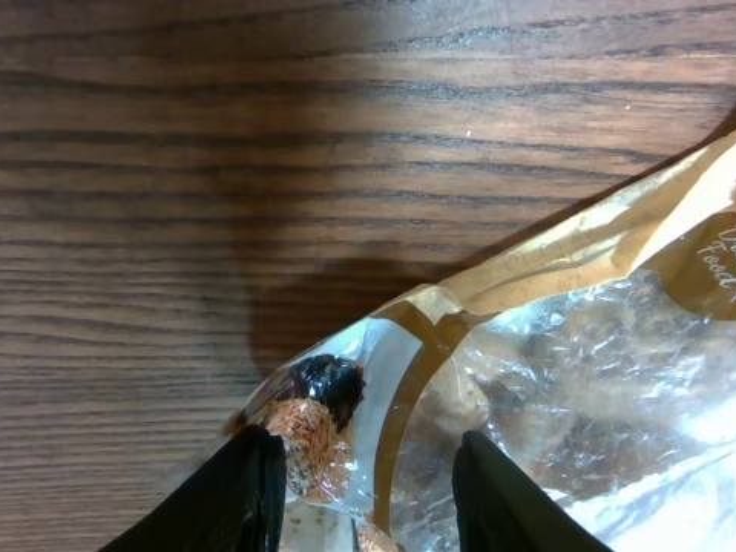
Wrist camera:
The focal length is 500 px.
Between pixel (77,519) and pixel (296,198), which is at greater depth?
pixel (77,519)

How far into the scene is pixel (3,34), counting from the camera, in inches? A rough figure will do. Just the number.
4

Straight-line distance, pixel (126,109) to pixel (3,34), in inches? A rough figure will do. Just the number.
1

